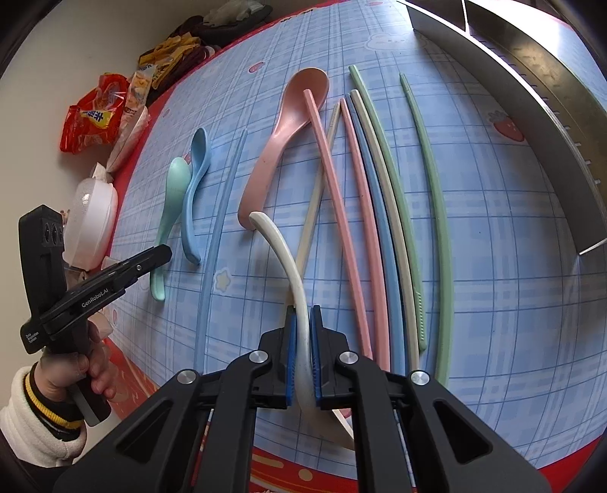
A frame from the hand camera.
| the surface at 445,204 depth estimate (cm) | 10.9 |
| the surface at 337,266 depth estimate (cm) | 13.2 |
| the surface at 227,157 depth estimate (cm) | 20.7 |
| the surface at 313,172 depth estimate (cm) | 15.5 |
